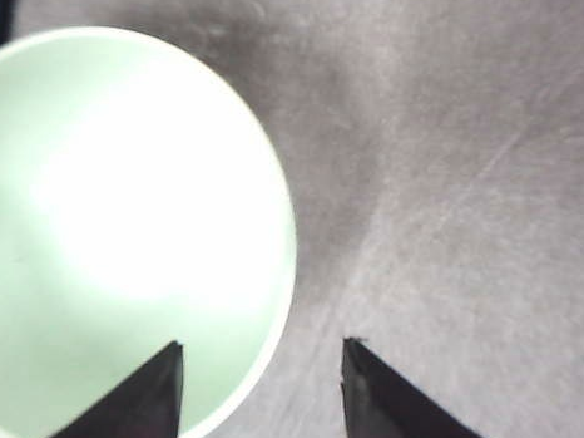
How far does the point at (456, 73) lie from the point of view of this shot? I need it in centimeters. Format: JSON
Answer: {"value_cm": 21.2}
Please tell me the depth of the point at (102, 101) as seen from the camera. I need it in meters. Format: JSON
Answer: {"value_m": 0.218}
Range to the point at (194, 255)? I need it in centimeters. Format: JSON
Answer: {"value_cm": 22.6}
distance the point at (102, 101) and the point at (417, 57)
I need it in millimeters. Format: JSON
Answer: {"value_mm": 121}
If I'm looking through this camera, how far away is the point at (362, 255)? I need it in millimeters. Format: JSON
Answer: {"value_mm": 217}
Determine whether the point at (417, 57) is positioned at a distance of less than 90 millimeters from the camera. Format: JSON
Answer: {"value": false}
